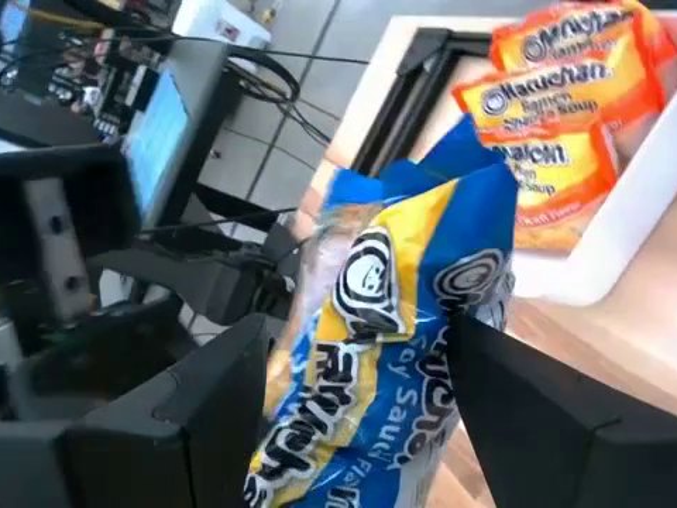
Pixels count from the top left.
Query: Could you check which is nearer to the camera, point (514, 352) or point (171, 170)?
Result: point (514, 352)
Query: Please report the distance between the lens and the blue-and-yellow packet at (397, 332). [centimetres]
Result: 9.7 centimetres
Query: Can you tell how far point (430, 315) is from the camera? [centimetres]
Result: 9.8 centimetres
Query: Depth of point (402, 244) from the viewer? [centimetres]
Result: 9.4 centimetres
Query: How far off is point (320, 48) from whoever took this picture? [centimetres]
Result: 219.9 centimetres
Query: What's the camera depth reading for point (514, 411)? [centimetres]
Result: 7.7 centimetres
